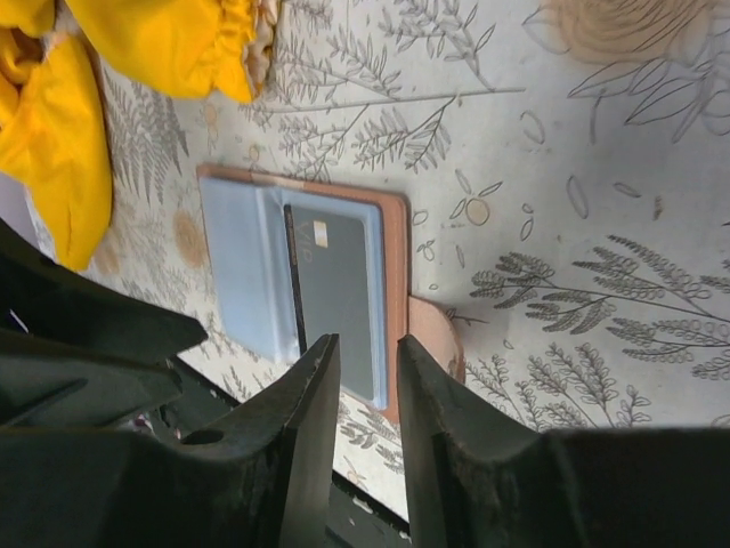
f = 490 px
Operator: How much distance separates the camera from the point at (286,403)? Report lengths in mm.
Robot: 89mm
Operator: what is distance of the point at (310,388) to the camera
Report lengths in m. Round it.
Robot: 0.10m
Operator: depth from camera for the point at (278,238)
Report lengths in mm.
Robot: 241mm
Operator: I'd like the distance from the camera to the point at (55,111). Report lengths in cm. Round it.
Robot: 39cm
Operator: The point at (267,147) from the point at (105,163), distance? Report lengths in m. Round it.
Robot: 0.22m
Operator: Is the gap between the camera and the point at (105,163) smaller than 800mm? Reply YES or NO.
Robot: YES
